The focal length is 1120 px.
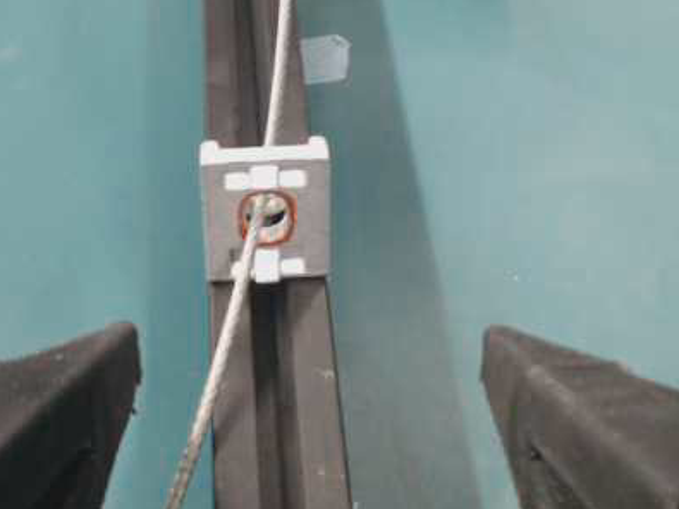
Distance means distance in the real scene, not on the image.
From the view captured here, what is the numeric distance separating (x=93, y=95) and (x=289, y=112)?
3.00 inches

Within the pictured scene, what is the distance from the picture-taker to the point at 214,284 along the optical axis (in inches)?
7.20

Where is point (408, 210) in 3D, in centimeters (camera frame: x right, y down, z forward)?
(1.5, -1.0, 25.0)

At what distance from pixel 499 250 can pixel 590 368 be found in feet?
0.39

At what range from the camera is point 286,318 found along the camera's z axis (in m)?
0.18

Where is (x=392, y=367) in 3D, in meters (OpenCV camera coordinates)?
(0.011, 0.022, 0.220)

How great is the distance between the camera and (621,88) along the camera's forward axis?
28.3 centimetres

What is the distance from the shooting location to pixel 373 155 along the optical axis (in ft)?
0.86

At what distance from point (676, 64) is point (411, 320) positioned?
4.45 inches

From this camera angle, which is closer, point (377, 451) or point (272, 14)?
point (377, 451)

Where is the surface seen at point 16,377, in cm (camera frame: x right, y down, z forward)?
(-3.4, 1.3, 11.6)

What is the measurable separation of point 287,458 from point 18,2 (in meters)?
0.18

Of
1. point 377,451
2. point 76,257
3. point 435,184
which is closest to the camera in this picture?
point 377,451

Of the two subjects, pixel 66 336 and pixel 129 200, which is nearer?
pixel 66 336

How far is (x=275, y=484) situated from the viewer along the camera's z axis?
16.1cm

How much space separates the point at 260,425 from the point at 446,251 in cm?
8.7

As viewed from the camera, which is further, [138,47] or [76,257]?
[138,47]

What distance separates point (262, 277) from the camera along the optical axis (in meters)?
0.18

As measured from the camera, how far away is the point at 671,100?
11.05 inches

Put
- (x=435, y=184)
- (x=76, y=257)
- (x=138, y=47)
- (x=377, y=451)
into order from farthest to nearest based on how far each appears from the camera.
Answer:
1. (x=138, y=47)
2. (x=435, y=184)
3. (x=76, y=257)
4. (x=377, y=451)

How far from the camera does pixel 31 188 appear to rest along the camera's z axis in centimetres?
24.7

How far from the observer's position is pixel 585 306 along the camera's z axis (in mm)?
234
